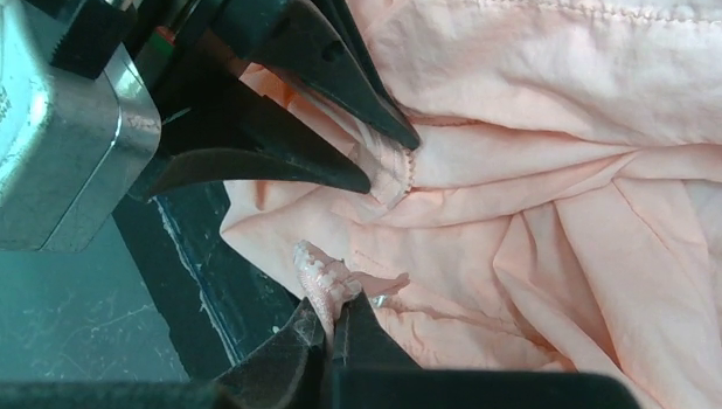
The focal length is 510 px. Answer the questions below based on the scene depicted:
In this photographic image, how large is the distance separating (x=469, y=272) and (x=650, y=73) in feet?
0.376

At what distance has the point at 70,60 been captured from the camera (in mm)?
85

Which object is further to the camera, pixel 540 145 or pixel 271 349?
pixel 540 145

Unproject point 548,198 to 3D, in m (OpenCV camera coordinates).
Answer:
(0.077, -0.002, 0.207)

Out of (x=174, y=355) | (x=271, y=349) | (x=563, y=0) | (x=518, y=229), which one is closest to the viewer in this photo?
(x=271, y=349)

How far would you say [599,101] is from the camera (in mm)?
174

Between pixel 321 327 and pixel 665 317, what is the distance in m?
0.134

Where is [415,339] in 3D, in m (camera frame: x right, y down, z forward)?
(0.027, 0.068, 0.251)

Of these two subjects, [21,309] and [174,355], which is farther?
[21,309]

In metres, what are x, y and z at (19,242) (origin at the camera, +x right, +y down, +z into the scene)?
(-0.066, 0.007, 0.097)

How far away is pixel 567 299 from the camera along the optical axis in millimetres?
209

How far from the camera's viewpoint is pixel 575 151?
19.5 cm

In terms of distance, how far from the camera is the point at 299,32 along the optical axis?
152 millimetres

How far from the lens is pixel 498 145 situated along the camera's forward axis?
8.45 inches

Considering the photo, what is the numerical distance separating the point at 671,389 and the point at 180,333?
0.320 m

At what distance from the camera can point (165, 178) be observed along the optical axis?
0.507 feet

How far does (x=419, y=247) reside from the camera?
10.05 inches

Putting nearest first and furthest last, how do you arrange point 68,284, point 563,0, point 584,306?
point 563,0, point 584,306, point 68,284

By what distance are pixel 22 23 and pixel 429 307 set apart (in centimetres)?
20.8

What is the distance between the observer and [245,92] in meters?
0.204

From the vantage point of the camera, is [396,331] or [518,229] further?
[396,331]

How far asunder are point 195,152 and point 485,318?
6.01 inches

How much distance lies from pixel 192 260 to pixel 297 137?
7.78 inches
